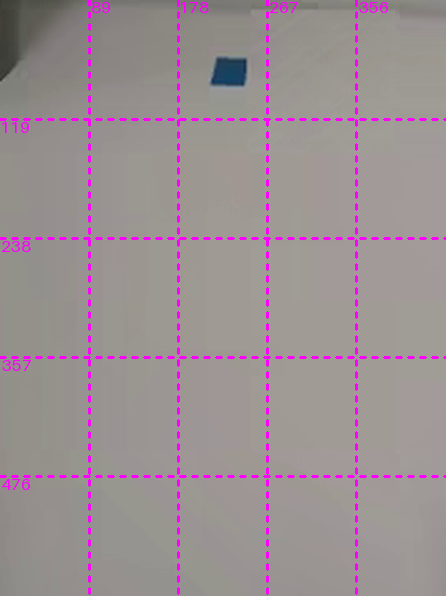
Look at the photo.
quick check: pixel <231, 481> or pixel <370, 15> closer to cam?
pixel <231, 481>

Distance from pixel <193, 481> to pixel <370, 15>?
15.6 in

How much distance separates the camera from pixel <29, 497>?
10.5 in

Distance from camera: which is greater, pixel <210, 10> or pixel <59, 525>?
pixel <210, 10>

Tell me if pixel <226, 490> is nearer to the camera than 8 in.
nope

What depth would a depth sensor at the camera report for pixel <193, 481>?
10.7 in

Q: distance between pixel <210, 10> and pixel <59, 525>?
15.8 in

